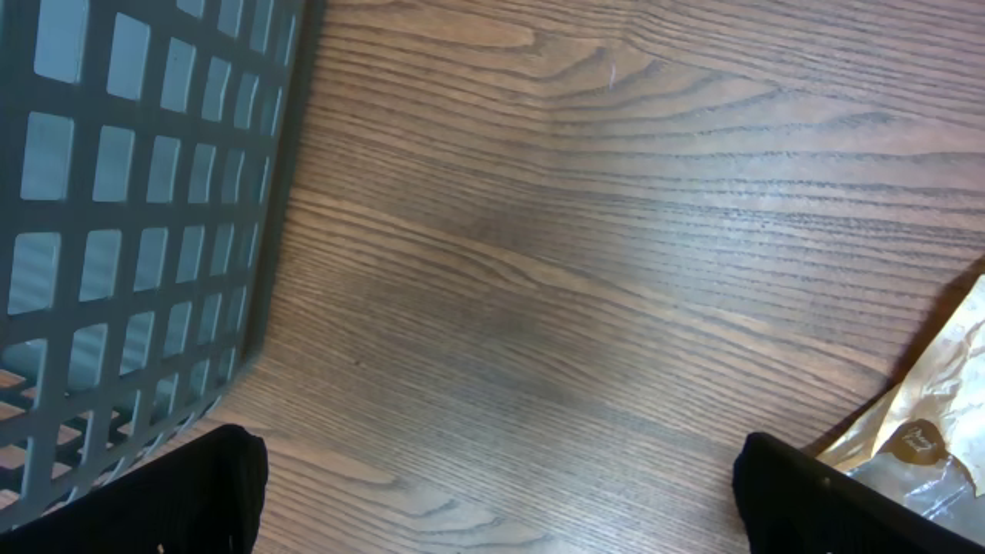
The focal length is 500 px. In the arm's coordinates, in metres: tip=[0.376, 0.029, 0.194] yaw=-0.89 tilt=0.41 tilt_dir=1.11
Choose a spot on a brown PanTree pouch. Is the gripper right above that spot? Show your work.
Brown PanTree pouch: pixel (908, 451)
Going straight down, the gripper lands at: (555, 307)
Offset right in the image ≈ 0.173 m
Offset up in the image ≈ -0.061 m
Image right, in the arm's axes = (cos(yaw), sin(yaw)) = (cos(-0.89), sin(-0.89)) = (0.629, -0.777)
Image up, in the arm's axes = (-sin(yaw), cos(yaw)) = (0.777, 0.629)
Move = offset right * image right + offset up * image up = 0.173 * (0.629, -0.777) + (-0.061) * (0.777, 0.629) = (0.061, -0.173) m
Target = tip + move = (0.376, 0.029) + (0.061, -0.173) = (0.437, -0.144) m
Length of the move = sqrt(0.061^2 + (-0.173)^2) = 0.183 m
Lined up (within 0.02 m)? 0.183 >= 0.02, so no
